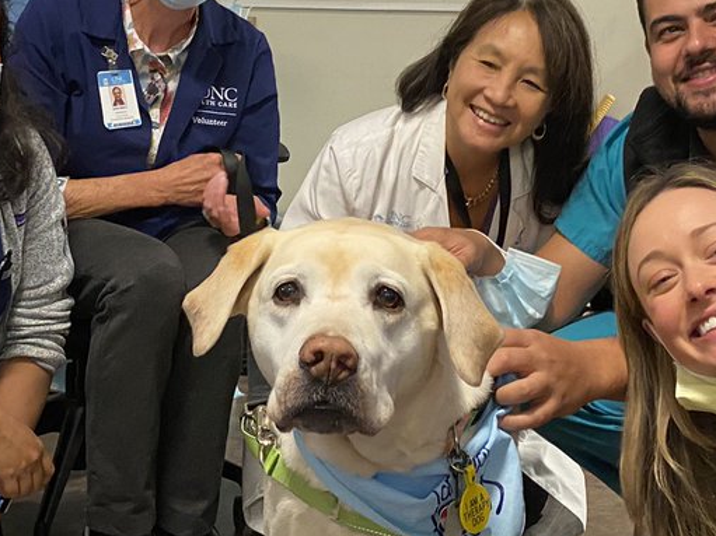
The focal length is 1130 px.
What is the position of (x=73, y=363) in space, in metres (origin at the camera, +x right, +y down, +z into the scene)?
(-0.57, 0.19, 2.28)

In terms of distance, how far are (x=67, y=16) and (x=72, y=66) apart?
11cm

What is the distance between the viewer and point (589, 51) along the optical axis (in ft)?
7.12

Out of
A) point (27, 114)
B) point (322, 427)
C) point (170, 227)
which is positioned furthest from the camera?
point (170, 227)

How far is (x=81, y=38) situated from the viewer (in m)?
2.34

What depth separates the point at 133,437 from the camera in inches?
85.8

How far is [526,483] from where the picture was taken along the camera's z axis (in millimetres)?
2162

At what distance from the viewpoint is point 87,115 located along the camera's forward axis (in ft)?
7.70

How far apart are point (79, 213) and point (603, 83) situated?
2.29m

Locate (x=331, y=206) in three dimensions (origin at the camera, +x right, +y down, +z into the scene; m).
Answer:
(-0.05, -0.12, 2.23)

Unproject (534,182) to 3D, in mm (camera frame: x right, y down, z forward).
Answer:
(345, -170, 2236)

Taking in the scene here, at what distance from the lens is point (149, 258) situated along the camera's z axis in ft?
7.11

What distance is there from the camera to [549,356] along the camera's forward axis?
165 cm

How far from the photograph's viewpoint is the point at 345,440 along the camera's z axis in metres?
1.51

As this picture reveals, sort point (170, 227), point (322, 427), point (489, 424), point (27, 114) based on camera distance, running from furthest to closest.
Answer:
point (170, 227) > point (27, 114) > point (489, 424) > point (322, 427)

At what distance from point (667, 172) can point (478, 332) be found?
30cm

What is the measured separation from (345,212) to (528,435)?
1.79ft

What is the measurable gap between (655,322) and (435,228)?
0.75 m

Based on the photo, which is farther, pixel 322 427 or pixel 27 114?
pixel 27 114

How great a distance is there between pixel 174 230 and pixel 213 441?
0.45 m

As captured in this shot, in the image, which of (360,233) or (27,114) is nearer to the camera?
(360,233)

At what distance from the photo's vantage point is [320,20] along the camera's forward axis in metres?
4.01

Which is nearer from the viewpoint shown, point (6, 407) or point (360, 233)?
point (360, 233)
